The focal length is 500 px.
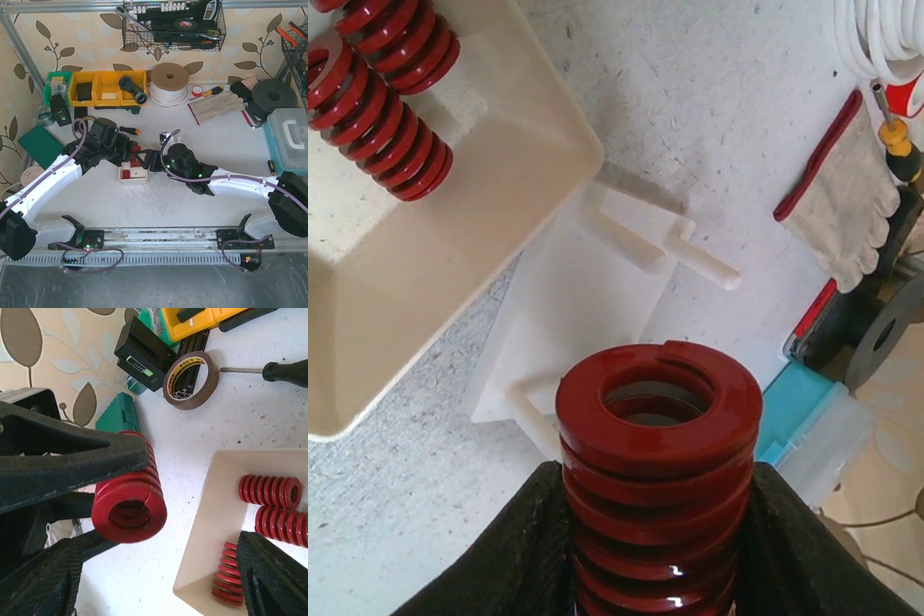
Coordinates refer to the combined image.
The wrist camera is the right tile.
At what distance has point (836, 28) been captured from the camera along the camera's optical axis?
36.6 centimetres

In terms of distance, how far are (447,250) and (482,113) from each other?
0.225ft

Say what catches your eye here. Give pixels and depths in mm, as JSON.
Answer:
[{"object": "large spring", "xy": [659, 399], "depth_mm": 91}]

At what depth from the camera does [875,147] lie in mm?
479

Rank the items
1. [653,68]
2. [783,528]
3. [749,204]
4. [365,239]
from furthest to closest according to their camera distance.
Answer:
1. [749,204]
2. [653,68]
3. [365,239]
4. [783,528]

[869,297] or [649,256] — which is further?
[869,297]

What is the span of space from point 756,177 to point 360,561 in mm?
390

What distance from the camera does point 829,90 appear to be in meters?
0.402

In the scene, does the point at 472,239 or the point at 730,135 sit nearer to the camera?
the point at 472,239

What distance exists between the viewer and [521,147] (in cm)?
21.1

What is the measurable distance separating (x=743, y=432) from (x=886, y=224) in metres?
0.602

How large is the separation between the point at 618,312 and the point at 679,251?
0.193 ft

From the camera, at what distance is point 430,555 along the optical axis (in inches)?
14.64

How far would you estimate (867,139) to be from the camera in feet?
1.495

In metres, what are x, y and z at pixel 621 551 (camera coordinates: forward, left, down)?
(0.074, -0.001, 0.036)

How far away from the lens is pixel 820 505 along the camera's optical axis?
705 millimetres

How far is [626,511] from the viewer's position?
7.1 cm

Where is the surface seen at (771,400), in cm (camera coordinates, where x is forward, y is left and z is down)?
(64.8, -20.7, 12.3)
